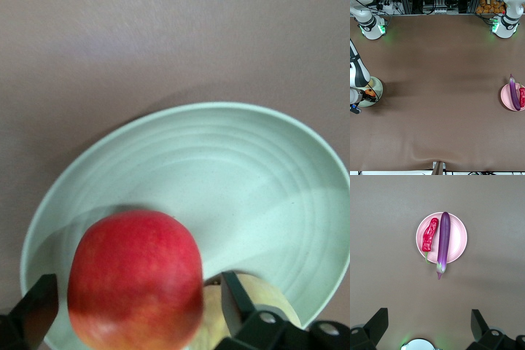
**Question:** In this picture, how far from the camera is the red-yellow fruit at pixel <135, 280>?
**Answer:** 12cm

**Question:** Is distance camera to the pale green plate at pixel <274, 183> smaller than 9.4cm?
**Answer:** no

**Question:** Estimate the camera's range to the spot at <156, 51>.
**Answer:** 15cm

